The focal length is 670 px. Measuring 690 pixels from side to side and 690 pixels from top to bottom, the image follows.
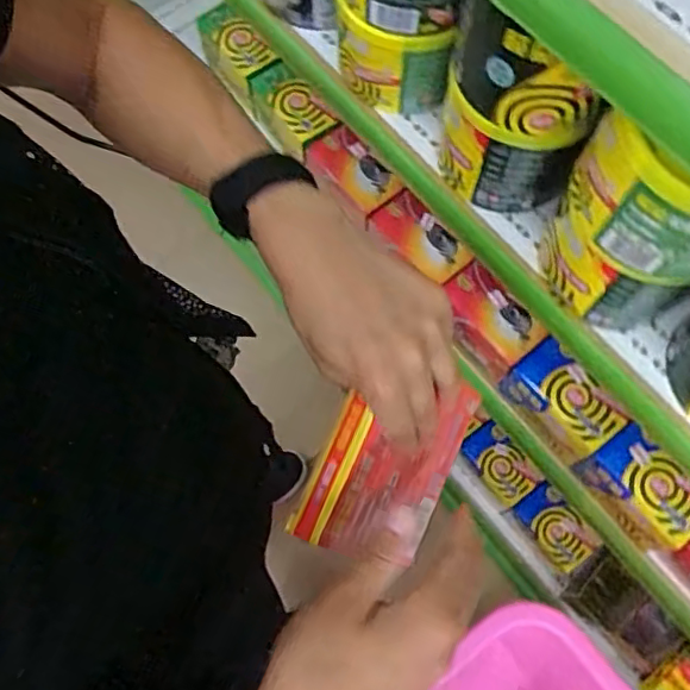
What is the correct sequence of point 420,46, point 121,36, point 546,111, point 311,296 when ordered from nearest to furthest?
1. point 311,296
2. point 121,36
3. point 546,111
4. point 420,46

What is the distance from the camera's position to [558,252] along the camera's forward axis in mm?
576

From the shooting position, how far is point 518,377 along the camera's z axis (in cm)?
82.2

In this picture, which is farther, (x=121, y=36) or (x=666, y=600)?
(x=666, y=600)

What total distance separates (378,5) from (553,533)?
2.940ft

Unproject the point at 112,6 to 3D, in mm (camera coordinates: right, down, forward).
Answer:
(-147, -213, 424)

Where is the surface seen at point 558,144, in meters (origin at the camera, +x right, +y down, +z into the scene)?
(0.169, -0.159, 0.533)

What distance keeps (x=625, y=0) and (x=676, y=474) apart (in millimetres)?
571

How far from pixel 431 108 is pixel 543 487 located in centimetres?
72.4

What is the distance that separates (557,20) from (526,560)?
3.392 feet

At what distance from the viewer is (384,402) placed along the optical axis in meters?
0.356

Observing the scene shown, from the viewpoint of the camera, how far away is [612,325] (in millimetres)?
587

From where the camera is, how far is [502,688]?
854mm

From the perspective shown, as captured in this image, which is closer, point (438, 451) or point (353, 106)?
point (438, 451)

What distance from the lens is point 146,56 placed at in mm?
410

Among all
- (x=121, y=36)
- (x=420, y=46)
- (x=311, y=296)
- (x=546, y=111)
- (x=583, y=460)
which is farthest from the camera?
(x=583, y=460)

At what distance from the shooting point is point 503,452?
1172mm

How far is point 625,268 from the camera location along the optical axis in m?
0.504

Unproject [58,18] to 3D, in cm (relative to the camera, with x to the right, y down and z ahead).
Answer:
(-16.1, -18.4, 37.9)

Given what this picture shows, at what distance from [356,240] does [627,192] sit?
198 mm

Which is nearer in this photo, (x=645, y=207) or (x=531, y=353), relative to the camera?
(x=645, y=207)

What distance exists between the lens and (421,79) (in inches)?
24.82

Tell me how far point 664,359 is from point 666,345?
1.6 cm
